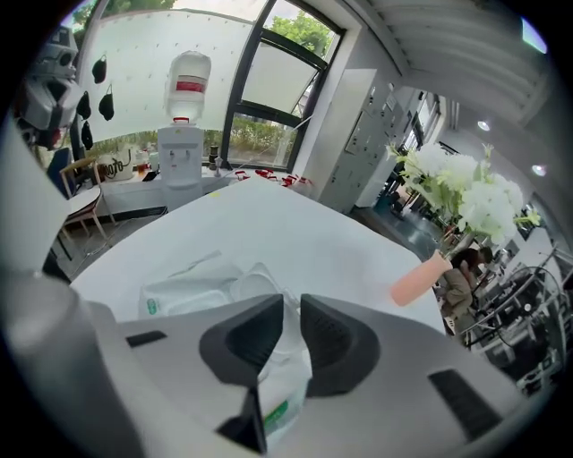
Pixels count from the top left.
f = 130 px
The estimated depth of the pack at column 192, row 291 from the camera is 12.0 cm.
The estimated depth of the surface at column 193, row 209 from the camera is 25.9 cm.
The estimated depth of the surface at column 400, row 276 from the camera is 30.4 cm.
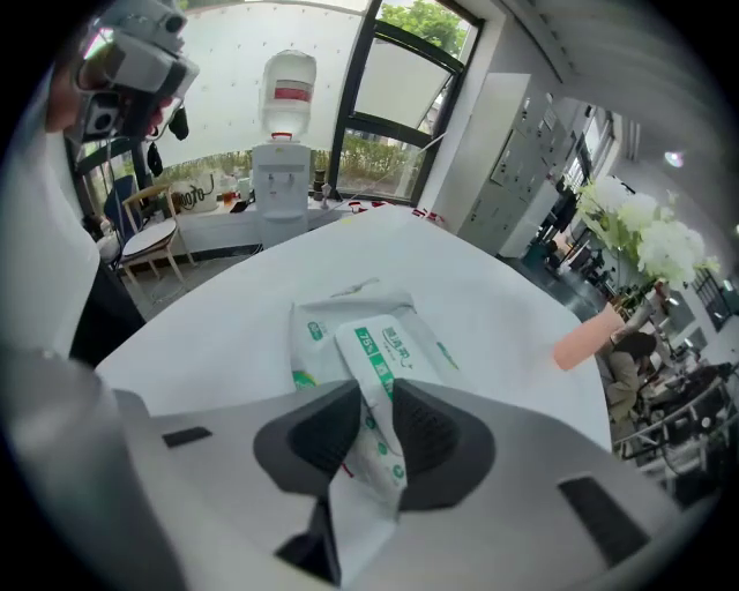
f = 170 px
The estimated depth of the surface at column 361, row 348 from the camera is 13.1 cm.
The estimated depth of the pack at column 335, row 329 from the camera is 14.0 cm.
The estimated depth of the surface at column 286, row 281 from the camera is 21.0 cm.
